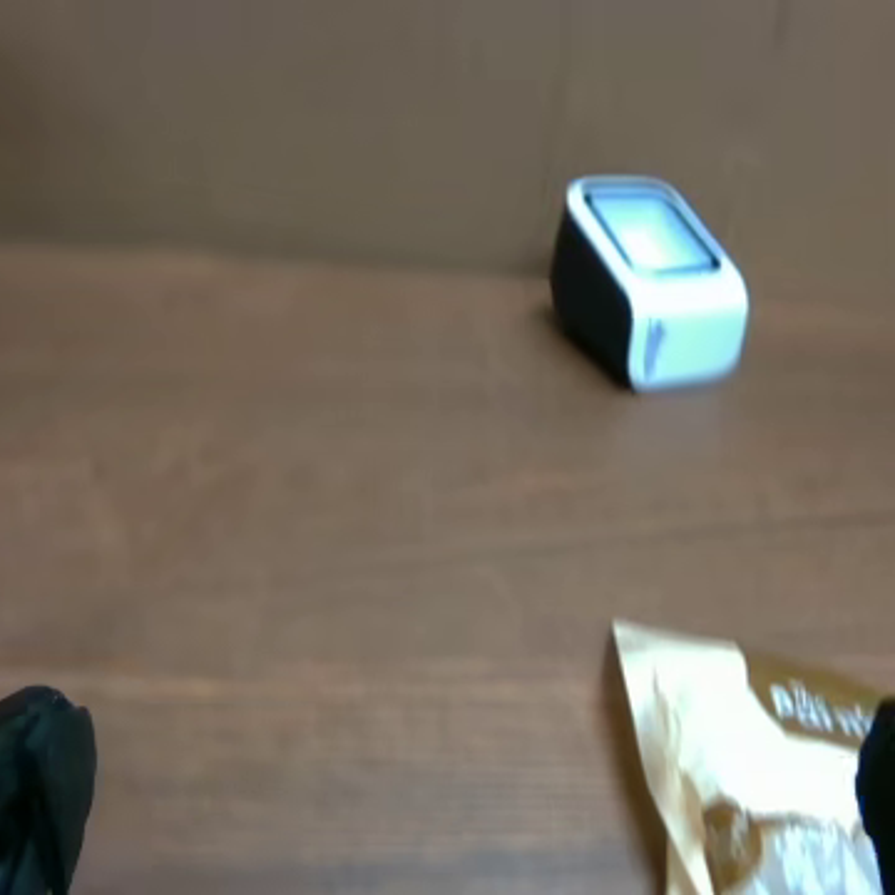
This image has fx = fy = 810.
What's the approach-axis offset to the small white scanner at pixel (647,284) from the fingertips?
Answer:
387 mm in the pointing direction.
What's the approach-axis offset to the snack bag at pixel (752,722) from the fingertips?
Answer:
120 mm in the pointing direction.
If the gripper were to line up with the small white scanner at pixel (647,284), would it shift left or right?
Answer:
Pretty sure it's right.
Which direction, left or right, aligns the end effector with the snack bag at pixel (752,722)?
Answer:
Right, no doubt.
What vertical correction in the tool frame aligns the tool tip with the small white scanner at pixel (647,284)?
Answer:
It's 47 mm down.
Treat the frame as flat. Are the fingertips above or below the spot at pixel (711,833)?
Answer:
In the frame, the fingertips are above the spot at pixel (711,833).
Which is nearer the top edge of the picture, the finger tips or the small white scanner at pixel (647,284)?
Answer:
The small white scanner at pixel (647,284) is nearer the top of the picture than the finger tips.
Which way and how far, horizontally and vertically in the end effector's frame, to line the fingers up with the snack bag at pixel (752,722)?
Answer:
Go 90 mm right and 117 mm down.
